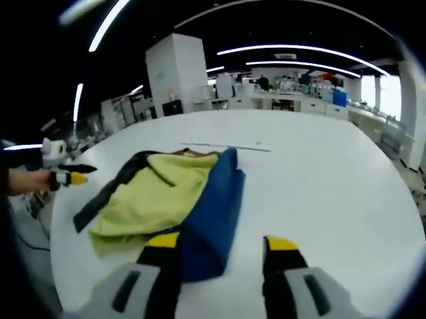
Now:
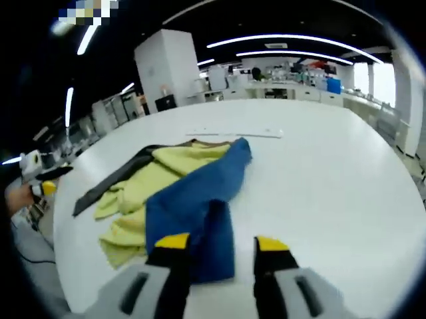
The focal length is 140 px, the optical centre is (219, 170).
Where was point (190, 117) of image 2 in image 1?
[190, 126]
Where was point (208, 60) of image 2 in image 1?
[218, 68]
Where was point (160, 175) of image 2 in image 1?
[152, 180]
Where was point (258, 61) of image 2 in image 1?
[267, 71]
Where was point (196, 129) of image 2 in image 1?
[192, 138]
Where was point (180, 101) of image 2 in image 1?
[187, 107]
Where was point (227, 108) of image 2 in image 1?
[226, 119]
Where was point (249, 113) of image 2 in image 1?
[247, 124]
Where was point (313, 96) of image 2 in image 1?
[318, 109]
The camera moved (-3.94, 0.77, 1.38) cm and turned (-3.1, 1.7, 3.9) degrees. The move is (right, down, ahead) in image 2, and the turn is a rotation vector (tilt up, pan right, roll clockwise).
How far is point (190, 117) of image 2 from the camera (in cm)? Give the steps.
Same point in image 1: (190, 126)
Lens distortion: small
Corrected for the turn = (190, 126) rotated by (3.1, -1.7, -3.9) degrees = (182, 119)
Shift in x = 182 - 190 = -8 px, too small to triangulate
Estimated depth: about 63.5 cm
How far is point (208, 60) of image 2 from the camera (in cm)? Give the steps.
Same point in image 1: (218, 68)
Lens distortion: too large to triangulate
Estimated depth: about 466.7 cm
